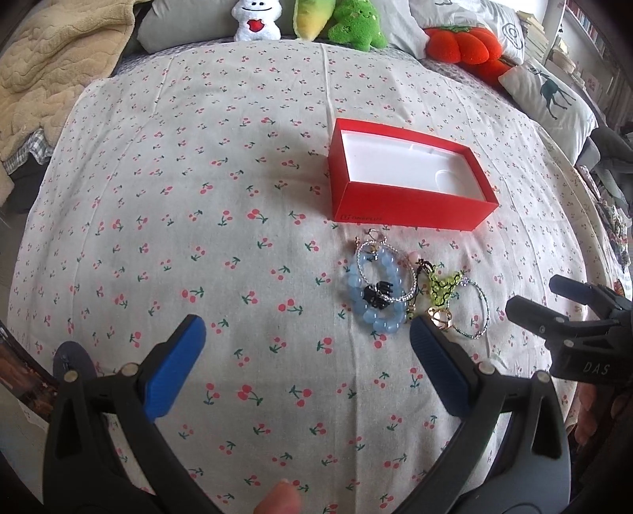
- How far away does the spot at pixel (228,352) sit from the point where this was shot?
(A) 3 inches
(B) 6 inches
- (B) 6 inches
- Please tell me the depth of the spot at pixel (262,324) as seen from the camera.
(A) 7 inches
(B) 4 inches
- (A) 7 inches
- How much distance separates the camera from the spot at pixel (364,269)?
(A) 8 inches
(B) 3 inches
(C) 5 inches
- (A) 8 inches
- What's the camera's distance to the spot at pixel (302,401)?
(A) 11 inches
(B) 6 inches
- (B) 6 inches
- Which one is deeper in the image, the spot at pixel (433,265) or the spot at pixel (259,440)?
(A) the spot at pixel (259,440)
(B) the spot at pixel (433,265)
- (B) the spot at pixel (433,265)
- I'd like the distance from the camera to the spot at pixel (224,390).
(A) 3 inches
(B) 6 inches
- (B) 6 inches
